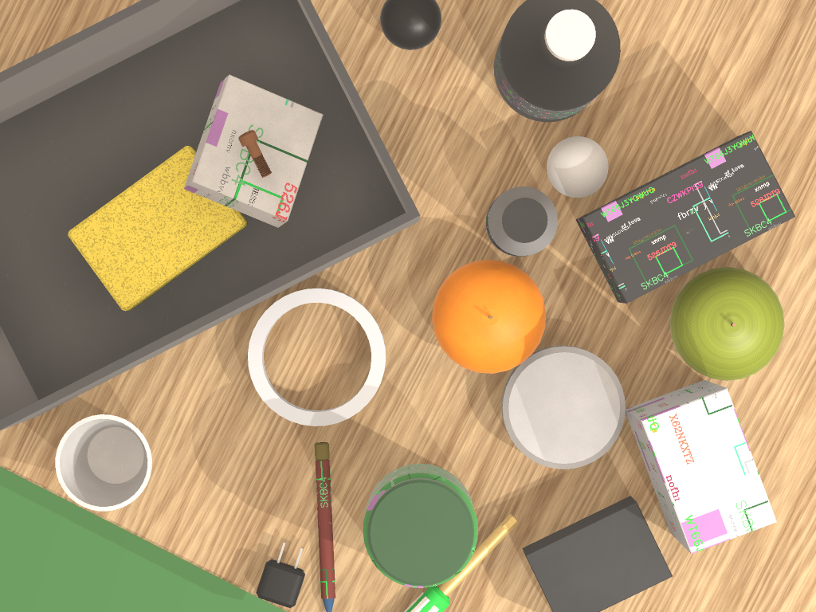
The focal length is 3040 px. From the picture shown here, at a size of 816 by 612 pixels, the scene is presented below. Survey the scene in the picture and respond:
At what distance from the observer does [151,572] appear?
279.2 centimetres

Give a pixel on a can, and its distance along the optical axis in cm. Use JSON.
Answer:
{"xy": [563, 407], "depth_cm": 209.4}

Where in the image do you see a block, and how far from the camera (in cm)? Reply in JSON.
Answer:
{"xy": [598, 560], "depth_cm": 207.5}

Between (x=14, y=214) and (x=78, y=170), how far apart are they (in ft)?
0.18

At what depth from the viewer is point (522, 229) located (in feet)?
6.61

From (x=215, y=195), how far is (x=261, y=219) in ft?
0.13

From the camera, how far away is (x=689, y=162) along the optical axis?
2.05m

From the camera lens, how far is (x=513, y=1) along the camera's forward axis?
2.13 meters

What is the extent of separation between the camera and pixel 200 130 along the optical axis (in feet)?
6.97

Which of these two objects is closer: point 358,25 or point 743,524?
point 743,524

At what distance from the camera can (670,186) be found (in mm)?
2040

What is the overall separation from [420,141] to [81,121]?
0.24 metres

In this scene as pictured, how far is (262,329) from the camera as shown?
2.10m

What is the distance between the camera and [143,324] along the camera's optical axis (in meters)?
2.12

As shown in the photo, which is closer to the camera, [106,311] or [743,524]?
[743,524]

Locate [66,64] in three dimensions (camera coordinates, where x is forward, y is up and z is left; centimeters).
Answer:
(198.8, 15.8, 22.4)

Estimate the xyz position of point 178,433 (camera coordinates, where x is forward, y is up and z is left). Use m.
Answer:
(2.129, -0.090, 0.161)

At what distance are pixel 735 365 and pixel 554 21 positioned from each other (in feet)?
1.14
